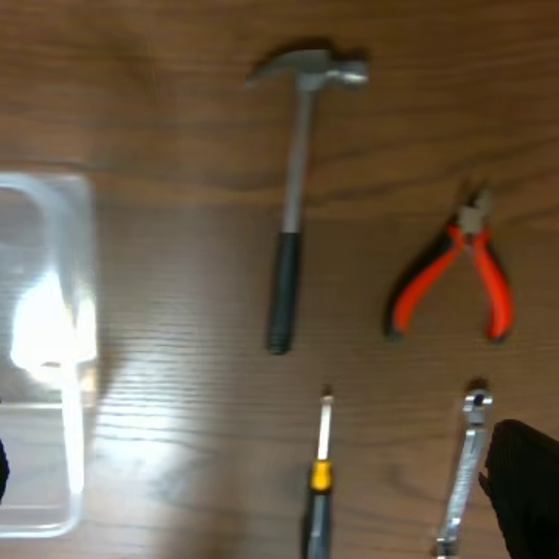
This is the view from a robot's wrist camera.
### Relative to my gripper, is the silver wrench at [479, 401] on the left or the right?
For the silver wrench at [479, 401], it's right.

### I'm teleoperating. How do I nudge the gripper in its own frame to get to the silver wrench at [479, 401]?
You'd move 165 mm right, 153 mm down and 212 mm forward.

